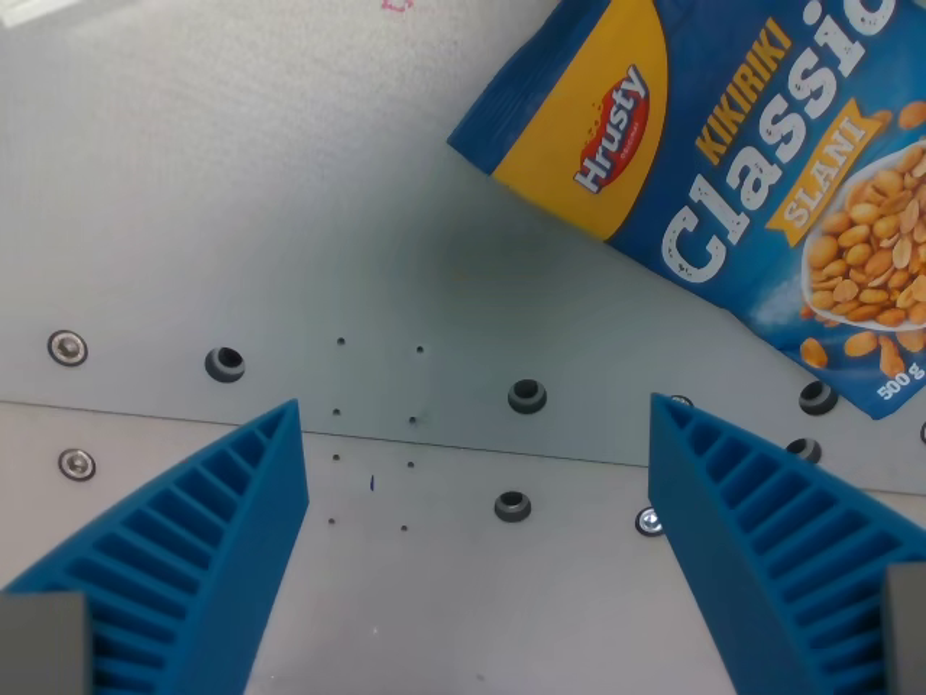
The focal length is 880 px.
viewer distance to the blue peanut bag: 33.3 centimetres
